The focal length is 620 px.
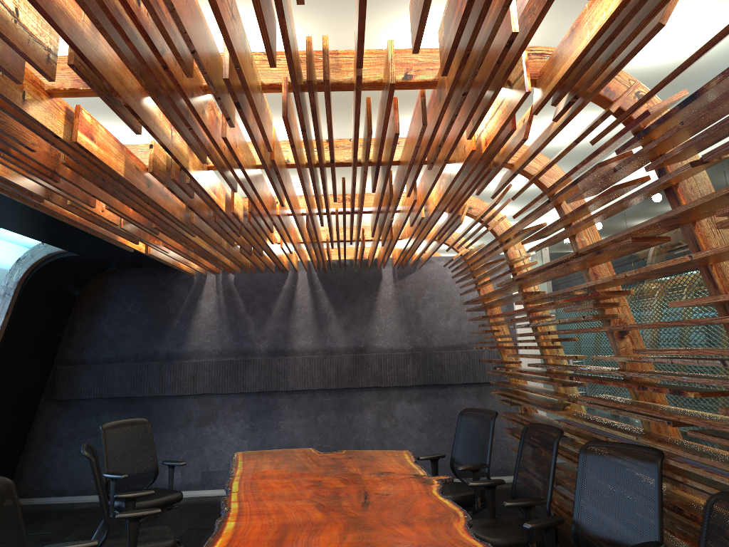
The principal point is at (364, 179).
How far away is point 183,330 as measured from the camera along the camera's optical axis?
884 centimetres

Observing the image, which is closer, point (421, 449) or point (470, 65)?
point (470, 65)

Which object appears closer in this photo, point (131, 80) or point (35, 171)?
point (131, 80)

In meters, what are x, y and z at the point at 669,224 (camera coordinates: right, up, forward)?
(1.45, -0.21, 2.97)

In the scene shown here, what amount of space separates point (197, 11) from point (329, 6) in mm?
1066

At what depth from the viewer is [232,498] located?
4507 millimetres

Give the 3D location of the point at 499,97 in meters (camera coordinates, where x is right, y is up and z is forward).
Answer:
(0.70, 0.43, 3.25)

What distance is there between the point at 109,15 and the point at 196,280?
7437mm

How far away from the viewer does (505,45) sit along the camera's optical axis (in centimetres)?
236

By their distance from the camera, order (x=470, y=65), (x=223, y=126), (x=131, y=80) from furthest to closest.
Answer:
(x=223, y=126) → (x=131, y=80) → (x=470, y=65)

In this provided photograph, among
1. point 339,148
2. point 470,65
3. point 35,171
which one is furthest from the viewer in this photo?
point 339,148

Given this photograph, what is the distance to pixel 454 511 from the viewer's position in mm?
3930

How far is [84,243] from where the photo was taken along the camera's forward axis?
676 centimetres

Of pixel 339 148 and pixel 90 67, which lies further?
pixel 339 148

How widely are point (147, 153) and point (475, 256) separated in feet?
11.7

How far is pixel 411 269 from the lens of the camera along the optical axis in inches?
360

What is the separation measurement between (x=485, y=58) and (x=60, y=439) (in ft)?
27.6

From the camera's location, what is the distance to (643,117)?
8.87ft

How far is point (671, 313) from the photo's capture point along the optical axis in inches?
206

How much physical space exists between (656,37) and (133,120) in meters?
3.01

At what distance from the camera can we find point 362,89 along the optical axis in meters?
3.15

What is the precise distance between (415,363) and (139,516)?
511 cm

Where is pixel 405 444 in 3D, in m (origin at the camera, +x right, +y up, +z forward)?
(0.56, -3.61, 8.53)
